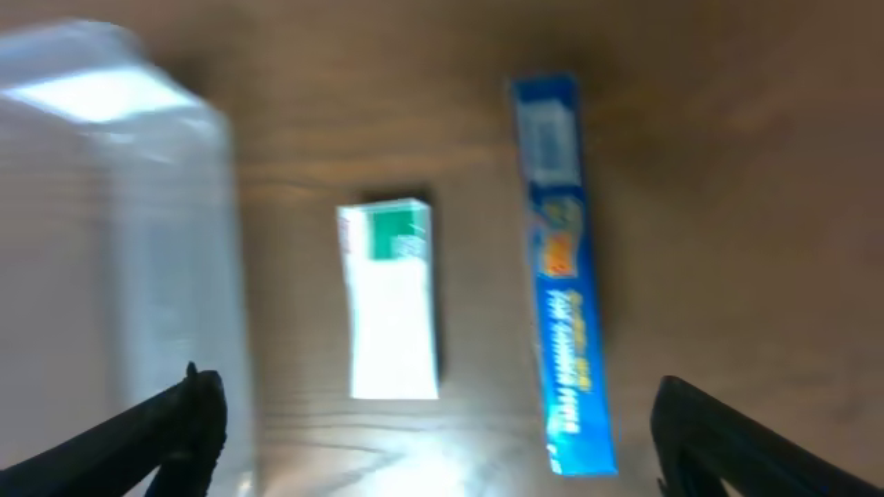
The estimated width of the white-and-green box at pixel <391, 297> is fifty-three millimetres.
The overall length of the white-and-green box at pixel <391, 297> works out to one hundred twenty-two millimetres.
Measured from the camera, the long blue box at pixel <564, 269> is one hundred eighty-seven millimetres away.
